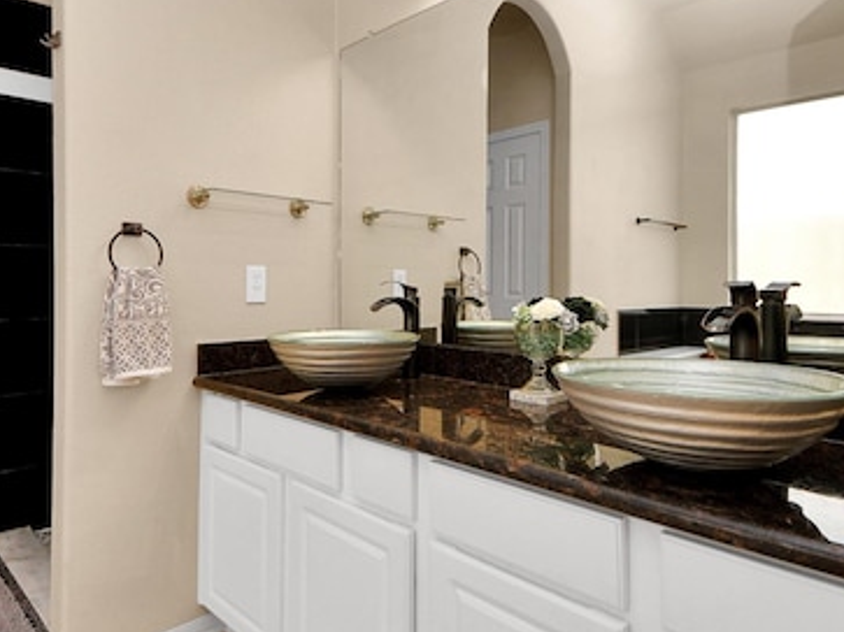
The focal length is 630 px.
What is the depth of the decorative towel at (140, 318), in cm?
174.2
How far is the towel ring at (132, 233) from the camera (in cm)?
180.1
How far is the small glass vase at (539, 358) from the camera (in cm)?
151.9
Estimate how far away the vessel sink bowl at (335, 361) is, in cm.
168.2
